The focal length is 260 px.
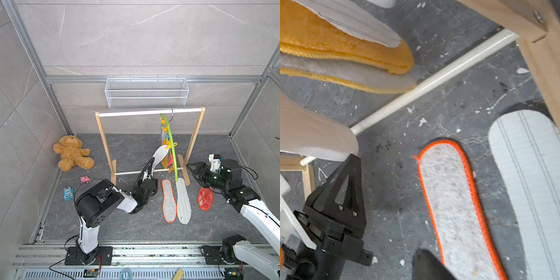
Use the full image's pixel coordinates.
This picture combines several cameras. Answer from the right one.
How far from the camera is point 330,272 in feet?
0.83

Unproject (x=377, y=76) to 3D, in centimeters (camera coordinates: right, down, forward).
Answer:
(-4.5, -6.4, 27.3)

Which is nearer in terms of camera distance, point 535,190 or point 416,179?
point 535,190

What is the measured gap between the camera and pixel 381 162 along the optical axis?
387mm

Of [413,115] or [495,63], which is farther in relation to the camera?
[413,115]

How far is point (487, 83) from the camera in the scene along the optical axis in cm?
30.1

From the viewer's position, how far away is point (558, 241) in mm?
266

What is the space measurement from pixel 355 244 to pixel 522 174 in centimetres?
16.8

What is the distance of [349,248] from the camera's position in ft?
0.87

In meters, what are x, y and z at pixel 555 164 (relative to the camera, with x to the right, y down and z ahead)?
(0.101, 0.016, 0.262)

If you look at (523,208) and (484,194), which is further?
(484,194)

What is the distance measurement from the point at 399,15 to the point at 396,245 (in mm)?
299

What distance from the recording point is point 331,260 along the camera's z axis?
0.25 m

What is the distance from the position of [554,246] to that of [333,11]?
0.27 m

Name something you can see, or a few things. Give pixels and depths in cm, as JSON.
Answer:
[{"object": "orange-yellow insole", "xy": [309, 28], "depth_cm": 21.1}]

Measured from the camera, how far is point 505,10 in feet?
0.69

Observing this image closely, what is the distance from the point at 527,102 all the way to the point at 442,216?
0.448 ft

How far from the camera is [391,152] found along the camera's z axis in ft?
1.23
